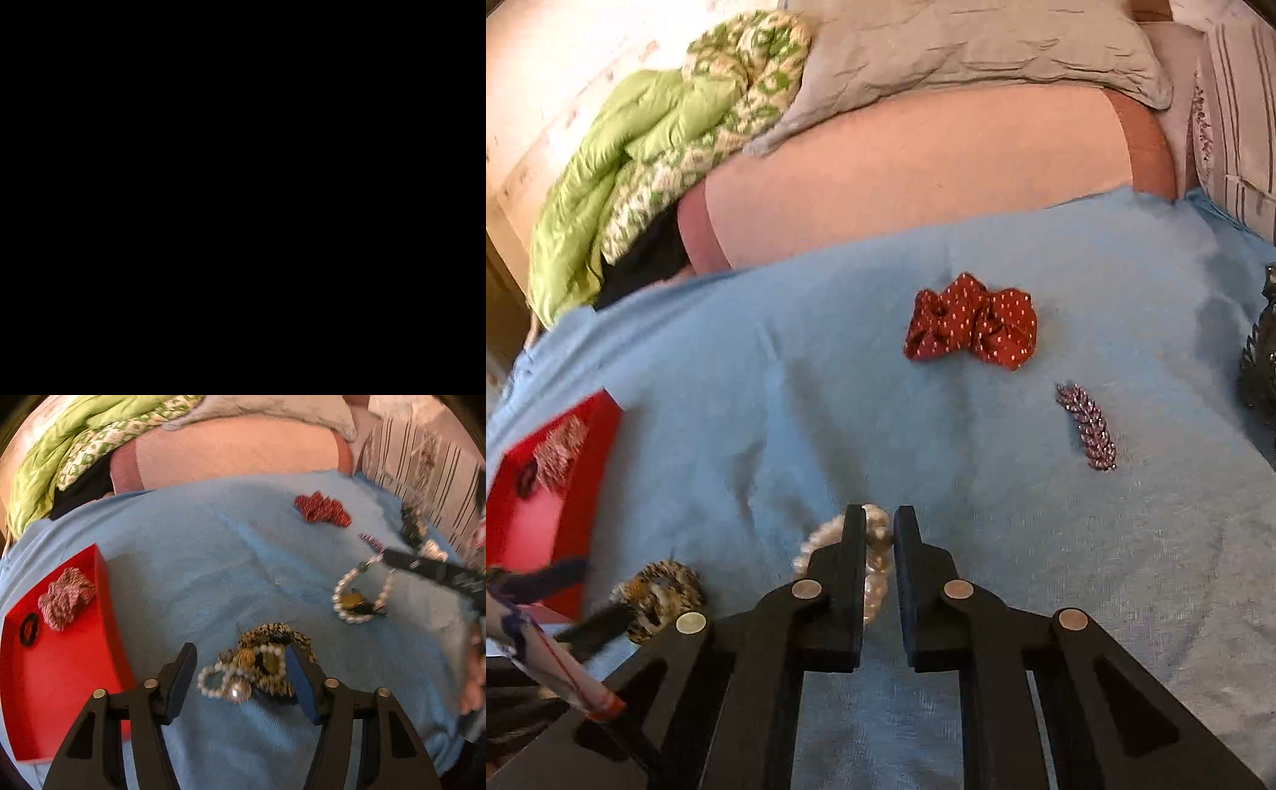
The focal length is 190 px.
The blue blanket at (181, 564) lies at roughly 21 cm from the camera.
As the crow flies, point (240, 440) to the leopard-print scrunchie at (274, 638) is 51 cm.
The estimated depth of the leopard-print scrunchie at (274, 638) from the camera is 14 cm.
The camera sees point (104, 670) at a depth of 13 cm.
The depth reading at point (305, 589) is 19 cm.
